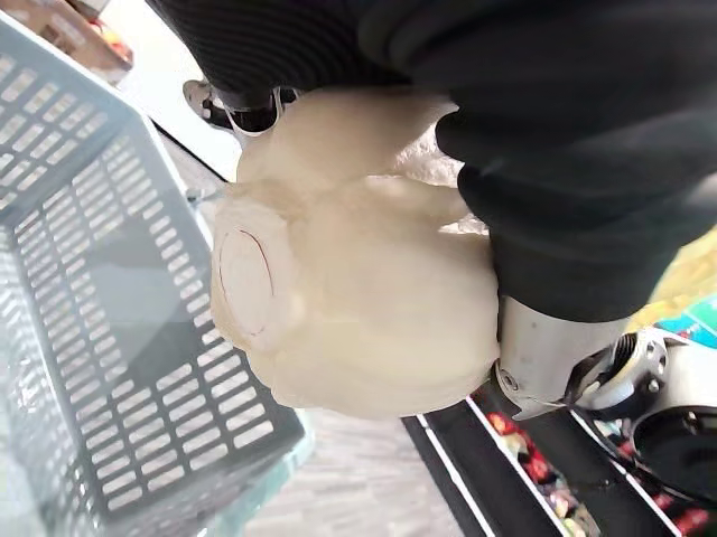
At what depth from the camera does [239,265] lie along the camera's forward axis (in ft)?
0.29

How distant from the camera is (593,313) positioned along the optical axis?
0.224ft

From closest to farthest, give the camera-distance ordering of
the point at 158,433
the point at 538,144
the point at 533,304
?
the point at 538,144
the point at 533,304
the point at 158,433

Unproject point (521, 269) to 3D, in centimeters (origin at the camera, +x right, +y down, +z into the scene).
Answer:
(3.1, -0.2, 6.9)

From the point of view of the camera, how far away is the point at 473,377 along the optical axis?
84 mm

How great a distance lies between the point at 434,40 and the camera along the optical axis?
0.05 meters

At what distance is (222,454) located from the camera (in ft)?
0.83

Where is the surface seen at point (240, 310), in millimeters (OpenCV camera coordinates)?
(-35, 9, 93)

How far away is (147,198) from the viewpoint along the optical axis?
29.7cm

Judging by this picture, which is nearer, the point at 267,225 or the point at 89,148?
the point at 267,225

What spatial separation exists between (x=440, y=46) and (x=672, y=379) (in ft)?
0.94

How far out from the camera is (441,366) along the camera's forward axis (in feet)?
0.26

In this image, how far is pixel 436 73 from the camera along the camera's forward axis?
5.3 centimetres

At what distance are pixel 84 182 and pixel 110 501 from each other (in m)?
0.27

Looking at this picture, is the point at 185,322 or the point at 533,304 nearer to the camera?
the point at 533,304

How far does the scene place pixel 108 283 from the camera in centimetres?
29.6

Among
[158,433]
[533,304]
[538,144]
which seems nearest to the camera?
[538,144]

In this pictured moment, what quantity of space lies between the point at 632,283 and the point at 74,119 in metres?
0.40

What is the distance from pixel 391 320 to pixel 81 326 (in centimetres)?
33.8

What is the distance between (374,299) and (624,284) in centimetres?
4.8

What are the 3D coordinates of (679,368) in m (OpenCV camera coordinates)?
(0.215, 0.062, 0.234)

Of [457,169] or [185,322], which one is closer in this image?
[457,169]

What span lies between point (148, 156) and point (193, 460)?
0.844 feet
